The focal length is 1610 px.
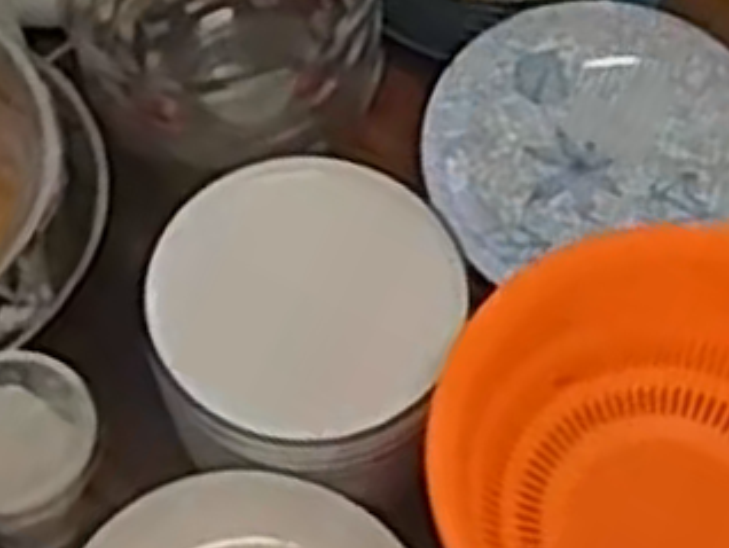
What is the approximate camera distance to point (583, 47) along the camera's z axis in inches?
37.70

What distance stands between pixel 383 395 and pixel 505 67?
0.751ft

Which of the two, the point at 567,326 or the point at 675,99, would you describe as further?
the point at 675,99

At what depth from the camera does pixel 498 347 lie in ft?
2.549

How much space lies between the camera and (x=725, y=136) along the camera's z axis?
0.937 metres

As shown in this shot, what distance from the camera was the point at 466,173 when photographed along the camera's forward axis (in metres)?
0.924

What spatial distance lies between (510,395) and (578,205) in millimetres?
180

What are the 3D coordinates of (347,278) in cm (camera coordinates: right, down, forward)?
(-0.9, 0.2, 84.6)

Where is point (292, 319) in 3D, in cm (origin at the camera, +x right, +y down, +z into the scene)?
(-3.8, 2.4, 84.7)

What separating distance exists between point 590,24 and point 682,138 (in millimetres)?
87

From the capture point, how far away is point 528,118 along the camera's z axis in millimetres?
944

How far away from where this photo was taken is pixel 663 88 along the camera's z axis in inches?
37.46

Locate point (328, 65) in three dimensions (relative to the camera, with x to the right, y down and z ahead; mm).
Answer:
(-20, -115, 886)

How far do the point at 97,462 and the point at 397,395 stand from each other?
170 millimetres

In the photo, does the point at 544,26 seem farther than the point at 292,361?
Yes

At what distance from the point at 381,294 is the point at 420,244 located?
0.109 ft

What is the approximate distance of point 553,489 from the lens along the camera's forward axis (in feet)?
2.674

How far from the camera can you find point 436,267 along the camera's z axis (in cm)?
84.1

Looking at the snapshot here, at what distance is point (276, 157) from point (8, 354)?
0.186 meters

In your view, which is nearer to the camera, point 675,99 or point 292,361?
point 292,361

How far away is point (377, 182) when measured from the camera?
853 millimetres
